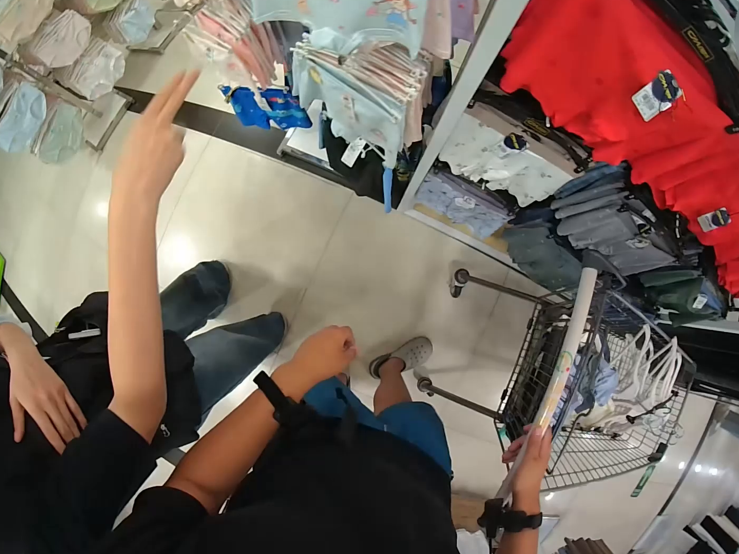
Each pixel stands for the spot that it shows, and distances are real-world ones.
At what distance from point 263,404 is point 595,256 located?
55.2 centimetres

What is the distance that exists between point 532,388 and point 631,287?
0.621 m

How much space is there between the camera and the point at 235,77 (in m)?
0.699

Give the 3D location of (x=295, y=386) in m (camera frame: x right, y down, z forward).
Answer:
(-0.098, 0.145, 0.406)

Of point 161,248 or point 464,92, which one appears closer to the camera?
point 464,92

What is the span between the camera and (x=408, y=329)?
1326 millimetres

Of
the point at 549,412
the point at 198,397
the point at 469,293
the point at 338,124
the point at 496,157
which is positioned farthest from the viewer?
the point at 469,293

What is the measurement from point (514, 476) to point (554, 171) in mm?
595

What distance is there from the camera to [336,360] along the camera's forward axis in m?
0.459

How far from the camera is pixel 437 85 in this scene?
75.2 centimetres

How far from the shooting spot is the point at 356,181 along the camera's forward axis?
110.5cm

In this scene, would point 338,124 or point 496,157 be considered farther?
point 338,124

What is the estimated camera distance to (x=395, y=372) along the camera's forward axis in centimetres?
121.1

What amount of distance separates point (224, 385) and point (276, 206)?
0.883m

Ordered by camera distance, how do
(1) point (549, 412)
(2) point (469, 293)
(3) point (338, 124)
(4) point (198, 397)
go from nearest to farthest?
(1) point (549, 412) → (4) point (198, 397) → (3) point (338, 124) → (2) point (469, 293)

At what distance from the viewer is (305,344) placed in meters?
0.473

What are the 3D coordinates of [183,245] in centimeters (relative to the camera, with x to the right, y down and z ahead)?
(-90.4, -15.8, 139.0)

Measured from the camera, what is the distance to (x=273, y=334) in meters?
1.137

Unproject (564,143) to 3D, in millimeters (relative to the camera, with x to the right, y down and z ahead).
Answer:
(388, -264, 516)

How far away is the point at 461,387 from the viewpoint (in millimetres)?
1287

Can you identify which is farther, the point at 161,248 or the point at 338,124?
the point at 161,248

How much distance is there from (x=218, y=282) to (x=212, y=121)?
2.685 feet

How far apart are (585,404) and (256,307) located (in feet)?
4.352
